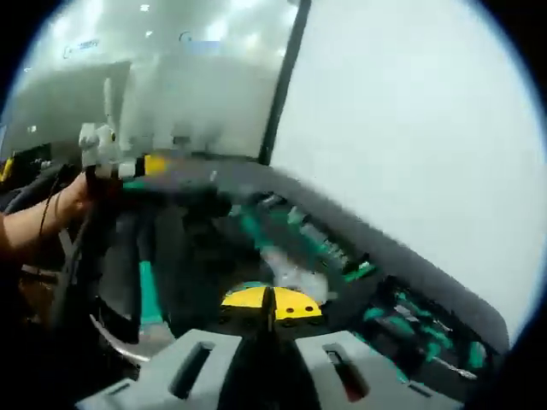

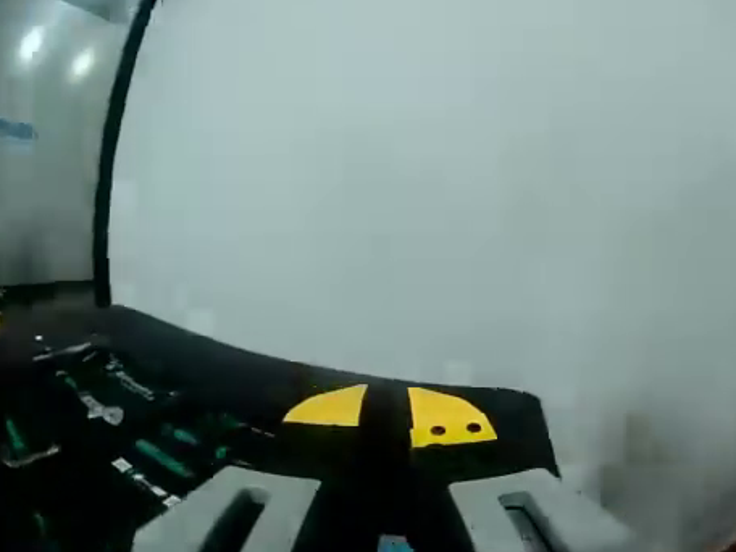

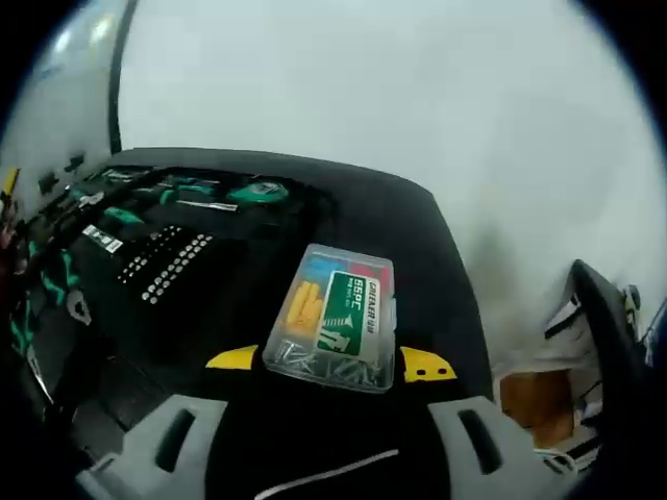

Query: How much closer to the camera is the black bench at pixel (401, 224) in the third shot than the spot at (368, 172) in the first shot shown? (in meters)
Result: 0.229 m
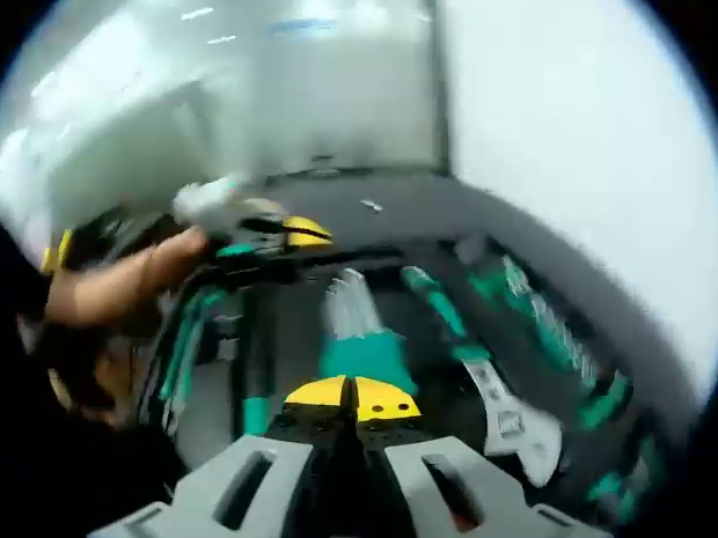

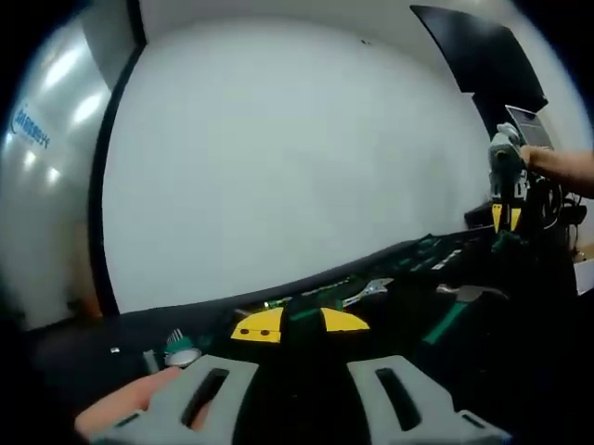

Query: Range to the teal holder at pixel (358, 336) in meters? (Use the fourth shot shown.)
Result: Around 0.161 m
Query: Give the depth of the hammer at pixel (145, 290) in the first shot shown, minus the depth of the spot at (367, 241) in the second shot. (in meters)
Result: -0.503 m
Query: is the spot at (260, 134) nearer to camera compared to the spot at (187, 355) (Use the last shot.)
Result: No
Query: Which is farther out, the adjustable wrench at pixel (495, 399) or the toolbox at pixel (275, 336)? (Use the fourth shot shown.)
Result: The toolbox
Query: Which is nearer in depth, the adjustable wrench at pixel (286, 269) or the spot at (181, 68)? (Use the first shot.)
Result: The adjustable wrench at pixel (286, 269)
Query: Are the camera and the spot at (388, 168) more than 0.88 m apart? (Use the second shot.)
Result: No
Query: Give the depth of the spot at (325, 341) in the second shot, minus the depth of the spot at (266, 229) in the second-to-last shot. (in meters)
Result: 0.346 m
